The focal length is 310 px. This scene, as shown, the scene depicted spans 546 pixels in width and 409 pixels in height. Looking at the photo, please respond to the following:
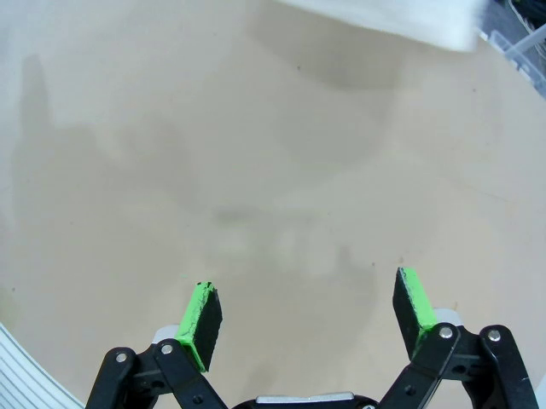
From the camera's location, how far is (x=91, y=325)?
234 mm

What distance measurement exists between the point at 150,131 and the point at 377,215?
21.2 cm

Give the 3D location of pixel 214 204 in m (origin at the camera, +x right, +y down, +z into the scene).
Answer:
(-0.049, -0.005, 0.251)

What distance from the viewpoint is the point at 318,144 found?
0.858 feet

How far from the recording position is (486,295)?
260 millimetres

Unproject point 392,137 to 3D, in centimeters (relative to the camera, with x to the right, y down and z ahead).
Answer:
(11.0, -6.7, 26.7)

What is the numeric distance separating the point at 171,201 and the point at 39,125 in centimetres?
17.5

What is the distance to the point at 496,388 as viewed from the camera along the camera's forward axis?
62 millimetres

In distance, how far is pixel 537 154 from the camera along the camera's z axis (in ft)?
0.927

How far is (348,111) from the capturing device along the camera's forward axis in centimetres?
26.7

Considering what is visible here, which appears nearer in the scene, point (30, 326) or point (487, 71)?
point (30, 326)

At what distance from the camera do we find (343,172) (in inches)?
10.26

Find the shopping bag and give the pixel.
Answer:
(384, 17)

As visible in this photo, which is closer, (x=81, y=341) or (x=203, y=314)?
(x=203, y=314)

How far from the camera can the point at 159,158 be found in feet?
0.823

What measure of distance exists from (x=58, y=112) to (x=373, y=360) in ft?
1.266

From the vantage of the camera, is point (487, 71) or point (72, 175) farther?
point (487, 71)

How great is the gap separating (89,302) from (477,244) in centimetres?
37.4
